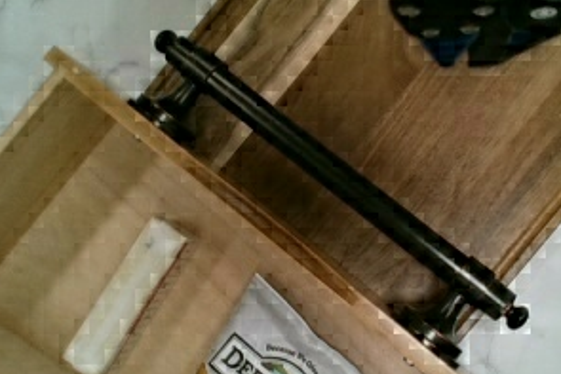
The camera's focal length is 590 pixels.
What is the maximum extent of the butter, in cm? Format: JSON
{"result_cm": 11.8}
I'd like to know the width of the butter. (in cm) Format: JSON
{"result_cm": 3.1}
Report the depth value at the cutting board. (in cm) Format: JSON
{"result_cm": 43.8}
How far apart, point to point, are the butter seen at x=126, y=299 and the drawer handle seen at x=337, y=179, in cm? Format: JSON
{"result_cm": 17.4}
